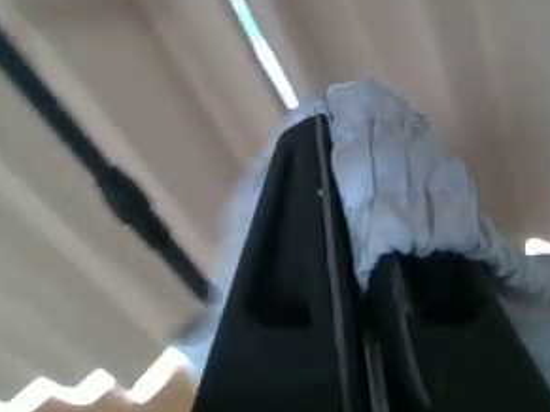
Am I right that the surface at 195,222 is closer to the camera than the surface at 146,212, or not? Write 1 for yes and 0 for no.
0
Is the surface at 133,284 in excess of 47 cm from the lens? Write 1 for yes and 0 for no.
1
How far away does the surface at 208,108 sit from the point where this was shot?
86.9 cm
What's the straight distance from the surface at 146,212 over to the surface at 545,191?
74.6 cm
